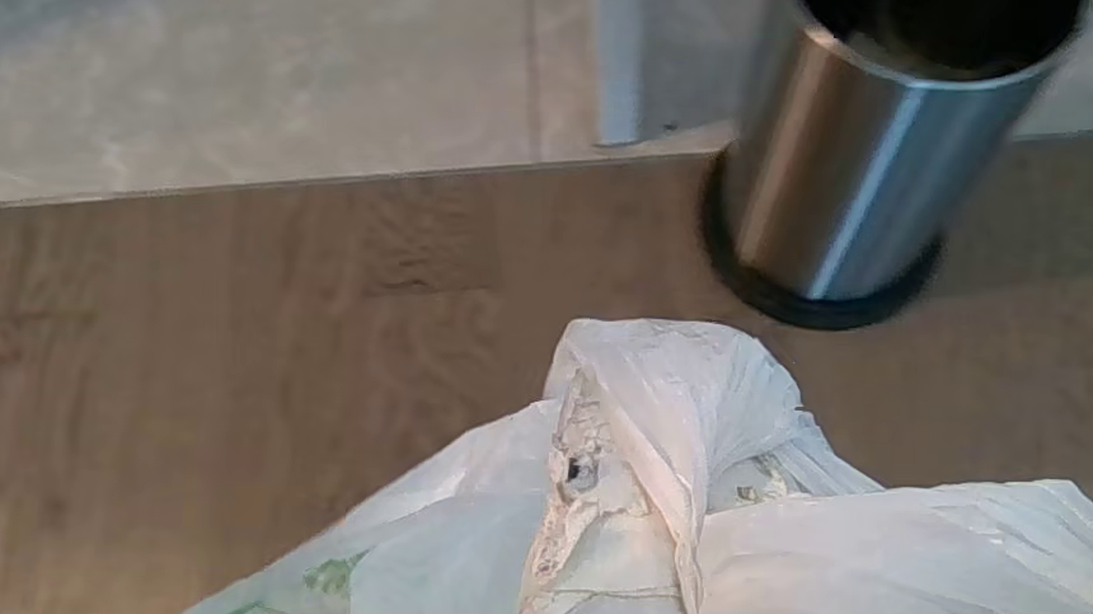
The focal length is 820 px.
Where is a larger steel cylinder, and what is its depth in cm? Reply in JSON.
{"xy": [909, 50], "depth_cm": 63.2}
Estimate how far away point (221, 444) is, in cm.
72.5
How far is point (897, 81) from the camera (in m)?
0.473
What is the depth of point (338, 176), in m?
0.815
